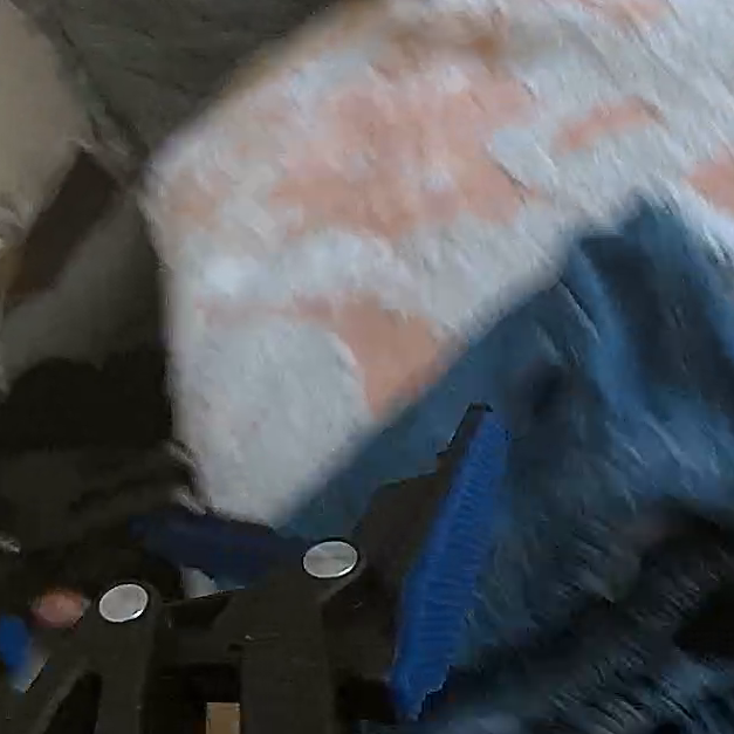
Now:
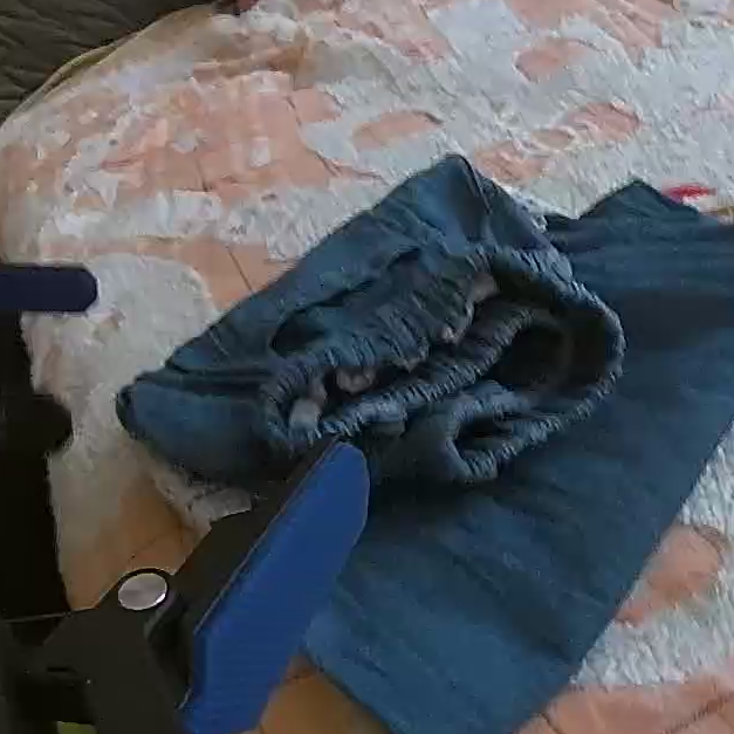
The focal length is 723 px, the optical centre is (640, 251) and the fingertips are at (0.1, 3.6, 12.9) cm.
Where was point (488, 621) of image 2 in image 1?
out of view
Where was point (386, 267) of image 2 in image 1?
[532, 409]
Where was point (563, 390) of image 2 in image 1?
out of view
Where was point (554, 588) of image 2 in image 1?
out of view
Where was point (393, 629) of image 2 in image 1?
out of view
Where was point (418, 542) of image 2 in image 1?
out of view
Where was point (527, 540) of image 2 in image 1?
out of view
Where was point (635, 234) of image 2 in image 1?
out of view
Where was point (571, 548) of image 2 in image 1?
out of view
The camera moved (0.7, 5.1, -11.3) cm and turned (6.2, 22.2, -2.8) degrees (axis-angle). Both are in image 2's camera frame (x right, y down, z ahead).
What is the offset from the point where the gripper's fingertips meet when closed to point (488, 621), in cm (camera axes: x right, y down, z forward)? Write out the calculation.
Match in image 1: out of view, so can't triangulate
Depth ≈ 18.5 cm
Right of the camera ≈ -4.4 cm
Down from the camera ≈ 10.6 cm
From the fingertips = (right, down, depth) - fingertips = (-4.4, 10.6, 18.5) - (0.1, 3.6, 12.9) = (-4.5, 7.0, 5.6) cm
Would closing now pinch that exact spot? no
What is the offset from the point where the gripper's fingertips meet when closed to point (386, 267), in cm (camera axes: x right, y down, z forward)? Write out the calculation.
Match in image 1: (532, 409)
Lens distortion: small
Without the rotation = (532, 409) rotated by (-6.2, -22.2, 2.8) degrees = (189, 512)
Shift in y = 512 - 267 = 245 px
Pixels from centre = 512 - 251 = 261 px
Depth = (focal length × move down - pixels from centre × move ahead) / shift = (723 × 5.1 - 261 × (-11.3)) / 245 = (3687.3 - (-2949.3)) / 245 = 6636.6 / 245 = 27.1 cm
Right of the camera ≈ -9.9 cm
Down from the camera ≈ 0.6 cm
From the fingertips = (right, down, depth) - fingertips = (-9.9, 0.6, 27.1) - (0.1, 3.6, 12.9) = (-10.0, -3.0, 14.2) cm
Would closing now pinch that exact spot? no
